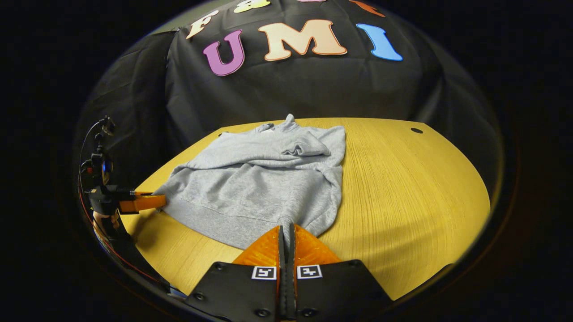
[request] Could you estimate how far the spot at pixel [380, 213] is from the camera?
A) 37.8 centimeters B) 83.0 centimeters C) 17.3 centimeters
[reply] C) 17.3 centimeters
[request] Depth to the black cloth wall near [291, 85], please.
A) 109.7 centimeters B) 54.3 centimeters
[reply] B) 54.3 centimeters
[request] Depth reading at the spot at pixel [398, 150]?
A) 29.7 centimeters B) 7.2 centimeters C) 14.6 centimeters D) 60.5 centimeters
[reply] A) 29.7 centimeters
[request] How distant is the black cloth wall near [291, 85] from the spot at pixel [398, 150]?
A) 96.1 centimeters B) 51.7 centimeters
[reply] B) 51.7 centimeters
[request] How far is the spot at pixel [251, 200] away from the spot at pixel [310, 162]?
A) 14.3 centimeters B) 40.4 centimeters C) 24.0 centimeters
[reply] A) 14.3 centimeters
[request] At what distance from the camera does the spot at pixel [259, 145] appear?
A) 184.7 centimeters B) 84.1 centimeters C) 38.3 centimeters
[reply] C) 38.3 centimeters
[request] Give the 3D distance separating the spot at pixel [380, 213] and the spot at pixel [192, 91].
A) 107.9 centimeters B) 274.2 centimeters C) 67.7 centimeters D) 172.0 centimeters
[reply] A) 107.9 centimeters
